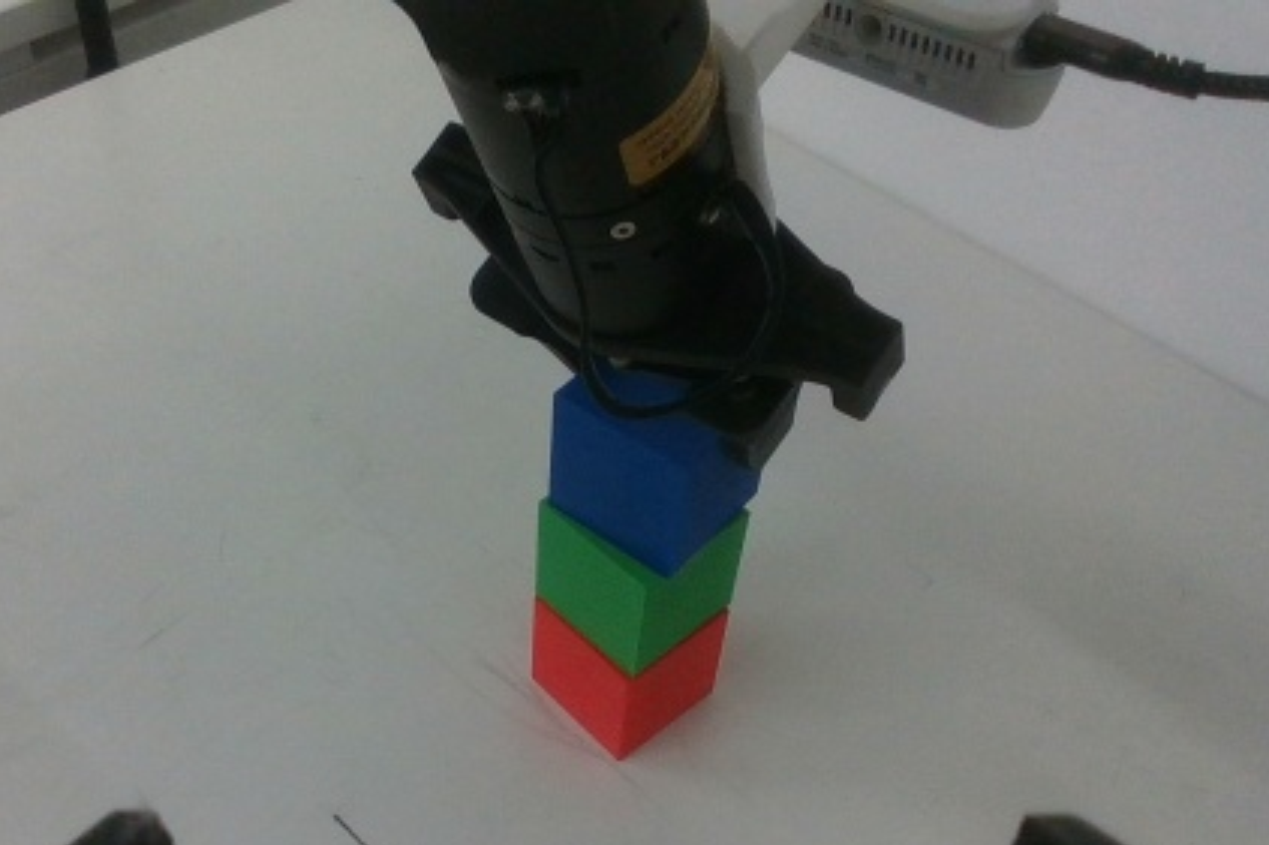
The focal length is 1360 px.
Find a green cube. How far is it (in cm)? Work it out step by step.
Pixel: (632, 605)
Edge pixels: (535, 584), (733, 596)
Span in the image = sqrt((733 - 535)**2 + (596 - 584)**2) = 198 px
Actual span ~ 6.9 cm
Distance from the camera = focal length * actual span / span in the image = 1360 * 6.9 / 198 = 47.4 cm
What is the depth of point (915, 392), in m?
0.648
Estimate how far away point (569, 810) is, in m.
0.482
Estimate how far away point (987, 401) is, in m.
0.646
